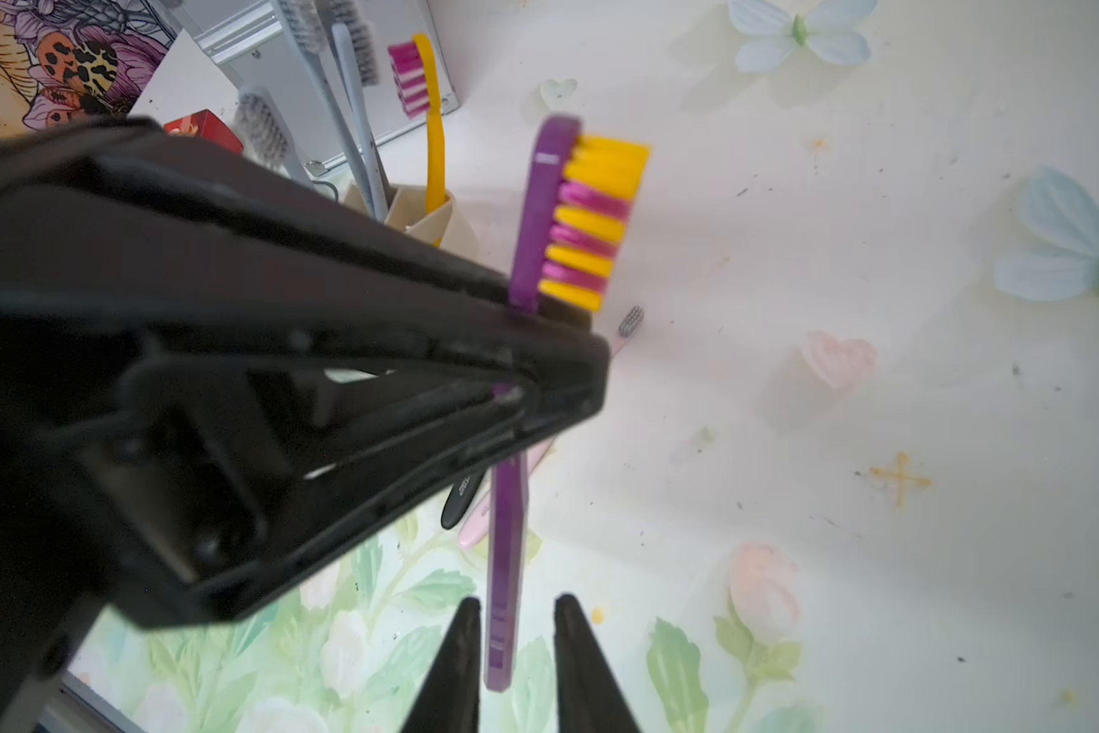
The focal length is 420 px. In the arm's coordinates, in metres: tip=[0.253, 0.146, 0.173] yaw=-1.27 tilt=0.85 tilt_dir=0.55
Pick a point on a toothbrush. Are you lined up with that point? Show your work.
Toothbrush: at (587, 170)
Spot straight below the gripper: (595, 567)
Error right in the picture: about 0.024 m
Error up in the picture: about 0.067 m
Picture right, in the arm's axes = (cos(yaw), sin(yaw)) = (cos(-1.27), sin(-1.27)) = (0.296, -0.955)
Picture up, in the arm's axes = (-sin(yaw), cos(yaw)) = (0.955, 0.296)
Move = error right * picture right + error up * picture up = 0.024 * (0.296, -0.955) + 0.067 * (0.955, 0.296) = (0.071, -0.003) m
Target = tip + move = (0.253, 0.146) + (0.071, -0.003) = (0.324, 0.143) m
Length of the move = sqrt(0.071^2 + (-0.003)^2) = 0.071 m
Lined up (within 0.02 m)? 0.071 >= 0.02, so no
